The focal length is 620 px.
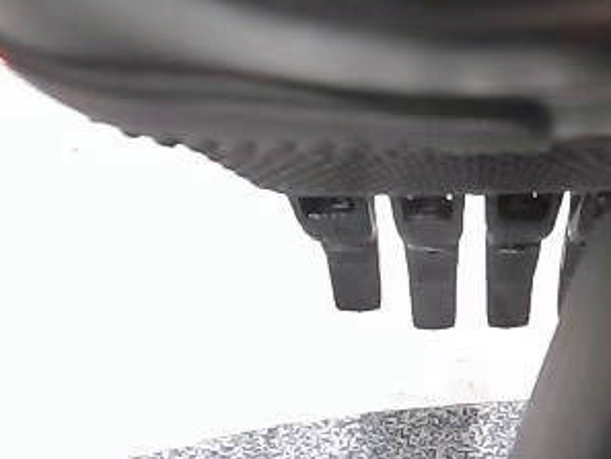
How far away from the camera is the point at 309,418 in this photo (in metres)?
0.48

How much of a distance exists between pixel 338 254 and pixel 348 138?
9.4 centimetres

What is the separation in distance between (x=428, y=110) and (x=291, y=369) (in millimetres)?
464

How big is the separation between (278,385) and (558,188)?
1.454 ft

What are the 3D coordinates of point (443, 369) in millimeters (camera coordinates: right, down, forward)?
(110, 112, 492)

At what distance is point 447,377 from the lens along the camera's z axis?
1.602ft

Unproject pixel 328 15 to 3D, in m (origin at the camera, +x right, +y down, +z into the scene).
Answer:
(0.002, -0.016, 0.054)

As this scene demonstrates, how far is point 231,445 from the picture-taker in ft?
1.56

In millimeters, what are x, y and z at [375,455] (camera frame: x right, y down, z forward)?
(50, 172, 459)

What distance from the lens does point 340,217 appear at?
0.450ft

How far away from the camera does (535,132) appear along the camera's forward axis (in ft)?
0.19

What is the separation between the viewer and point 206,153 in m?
0.08

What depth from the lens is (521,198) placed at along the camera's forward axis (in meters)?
0.14

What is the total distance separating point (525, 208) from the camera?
141 mm

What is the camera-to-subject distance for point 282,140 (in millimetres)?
70

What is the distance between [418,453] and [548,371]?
0.43 m

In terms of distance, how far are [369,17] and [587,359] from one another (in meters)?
0.03
